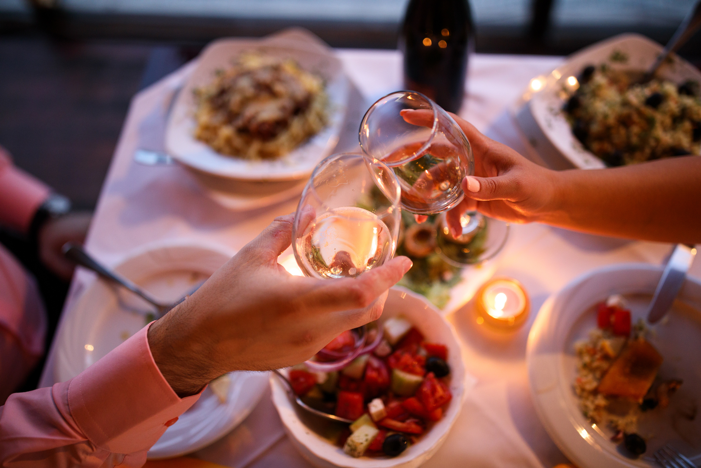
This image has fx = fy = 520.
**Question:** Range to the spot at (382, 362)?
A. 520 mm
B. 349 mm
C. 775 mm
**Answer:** A

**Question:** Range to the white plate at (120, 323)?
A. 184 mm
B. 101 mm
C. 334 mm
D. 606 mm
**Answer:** D

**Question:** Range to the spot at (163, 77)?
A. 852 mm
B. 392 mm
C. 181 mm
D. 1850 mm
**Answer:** A

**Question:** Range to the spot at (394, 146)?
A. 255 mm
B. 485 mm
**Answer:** B

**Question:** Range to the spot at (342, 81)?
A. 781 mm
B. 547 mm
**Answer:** A

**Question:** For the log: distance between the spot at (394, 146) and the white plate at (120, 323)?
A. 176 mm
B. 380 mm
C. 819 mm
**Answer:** B

